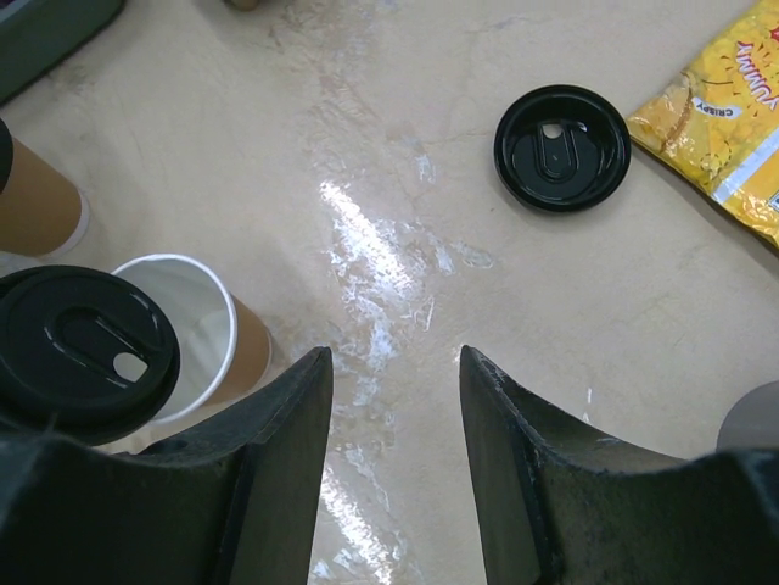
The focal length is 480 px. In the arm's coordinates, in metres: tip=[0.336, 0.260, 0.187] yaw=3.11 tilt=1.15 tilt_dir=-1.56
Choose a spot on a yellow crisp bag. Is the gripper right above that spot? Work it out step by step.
Yellow crisp bag: pixel (712, 124)
Where the gripper would land: (419, 397)
Gap right in the image ≈ 0.197 m
Gap up in the image ≈ 0.171 m
Image right, in the arm's axes = (cos(yaw), sin(yaw)) = (cos(3.11), sin(3.11)) = (-1.000, 0.032)
Image up, in the arm's axes = (-sin(yaw), cos(yaw)) = (-0.032, -1.000)
Move = gap right · image right + gap up · image up = 0.197 · (-1.000, 0.032) + 0.171 · (-0.032, -1.000) = (-0.202, -0.165) m
New position = tip + move = (0.336, 0.260) + (-0.202, -0.165) = (0.134, 0.095) m
Distance to move = √((-0.202)² + (-0.165)²) = 0.261 m
Lined up (within 0.02 m)? 0.261 ≥ 0.02, so no
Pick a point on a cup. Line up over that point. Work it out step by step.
Cup: pixel (185, 280)
Where the gripper would land: (419, 397)
Gap right in the image ≈ -0.133 m
Gap up in the image ≈ 0.063 m
Image right, in the arm's axes = (cos(yaw), sin(yaw)) = (cos(3.11), sin(3.11)) = (-1.000, 0.032)
Image up, in the arm's axes = (-sin(yaw), cos(yaw)) = (-0.032, -1.000)
Move = gap right · image right + gap up · image up = -0.133 · (-1.000, 0.032) + 0.063 · (-0.032, -1.000) = (0.131, -0.067) m
New position = tip + move = (0.336, 0.260) + (0.131, -0.067) = (0.467, 0.193) m
Distance to move = √(0.131² + (-0.067)²) = 0.147 m
Lined up before moving (within 0.02 m)? 0.147 ≥ 0.02, so no
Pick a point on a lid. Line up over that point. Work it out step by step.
Lid: pixel (564, 139)
Where the gripper would land: (419, 397)
Gap right in the image ≈ 0.104 m
Gap up in the image ≈ 0.176 m
Image right, in the arm's axes = (cos(yaw), sin(yaw)) = (cos(3.11), sin(3.11)) = (-1.000, 0.032)
Image up, in the arm's axes = (-sin(yaw), cos(yaw)) = (-0.032, -1.000)
Move = gap right · image right + gap up · image up = 0.104 · (-1.000, 0.032) + 0.176 · (-0.032, -1.000) = (-0.110, -0.173) m
New position = tip + move = (0.336, 0.260) + (-0.110, -0.173) = (0.226, 0.087) m
Distance to move = √((-0.110)² + (-0.173)²) = 0.205 m
Lined up before moving (within 0.02 m)? 0.205 ≥ 0.02, so no
